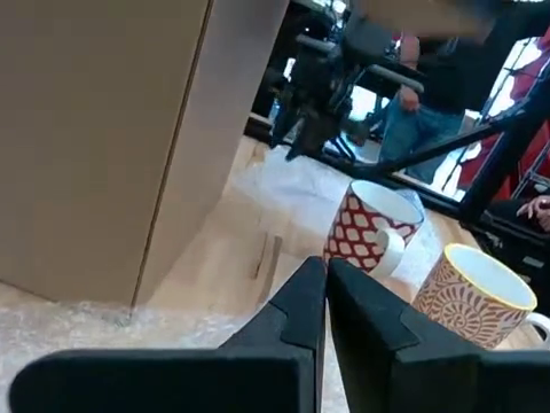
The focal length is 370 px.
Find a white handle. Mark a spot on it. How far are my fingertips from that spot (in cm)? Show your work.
Where the fingertips would meet: pixel (328, 275), depth ≈ 11.0 cm
White handle: pixel (389, 240), depth ≈ 34.4 cm
Forward = object depth - fingertip depth = 34.4 - 11.0 = 23.4 cm
Right of the fingertips ≈ 7.8 cm
Down from the fingertips ≈ 0.9 cm
Distance = sqrt(forward^2 + right^2 + down^2) = sqrt(23.4^2 + 7.8^2 + 0.9^2) = 24.7 cm
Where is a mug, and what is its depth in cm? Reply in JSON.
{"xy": [476, 297], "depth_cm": 29.2}
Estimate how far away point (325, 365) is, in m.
0.300
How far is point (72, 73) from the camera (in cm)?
17.6
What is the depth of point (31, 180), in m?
0.206
